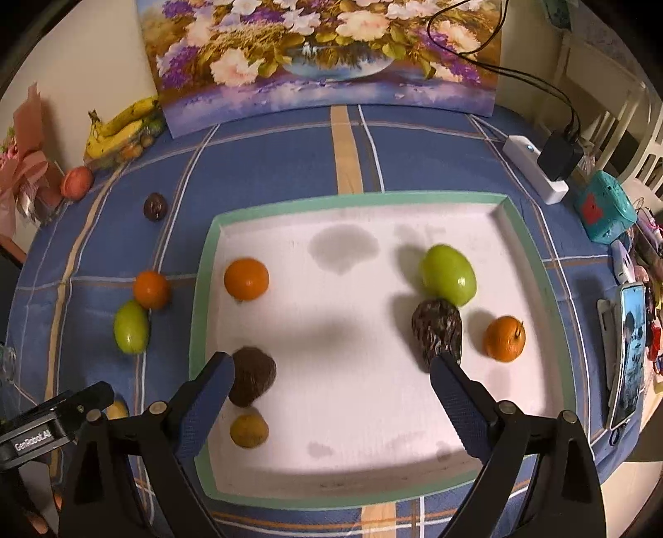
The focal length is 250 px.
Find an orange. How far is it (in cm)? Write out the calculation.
Pixel: (247, 277)
Edge pixels: (223, 279), (269, 279)
Size in the image = 269 - 223 = 46 px
Actual size ~ 3.4 cm
Depth = focal length * actual size / size in the image = 250 * 3.4 / 46 = 18.5 cm
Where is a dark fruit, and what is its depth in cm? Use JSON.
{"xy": [436, 318], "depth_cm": 15.2}
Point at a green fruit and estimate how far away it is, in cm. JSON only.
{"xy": [447, 273], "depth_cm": 16.1}
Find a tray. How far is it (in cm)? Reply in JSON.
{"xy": [360, 428], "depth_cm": 15.2}
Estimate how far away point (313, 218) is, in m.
0.217
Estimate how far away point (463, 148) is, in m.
0.268
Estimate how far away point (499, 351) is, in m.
0.147
